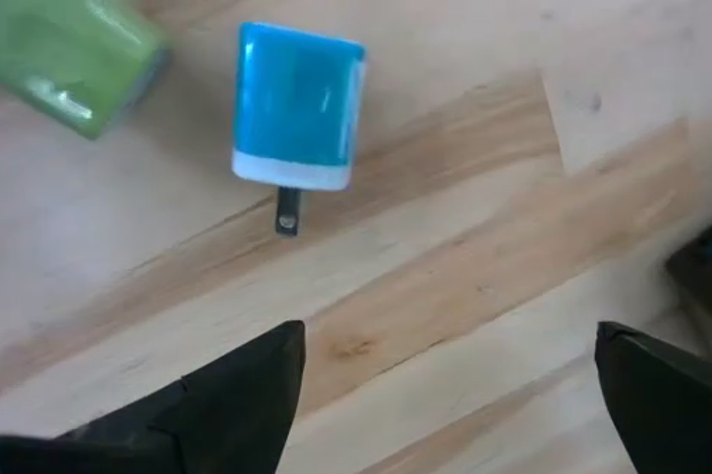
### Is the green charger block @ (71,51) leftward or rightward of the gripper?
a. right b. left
b

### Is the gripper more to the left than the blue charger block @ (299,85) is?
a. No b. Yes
a

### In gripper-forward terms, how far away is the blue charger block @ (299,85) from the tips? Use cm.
1.0cm

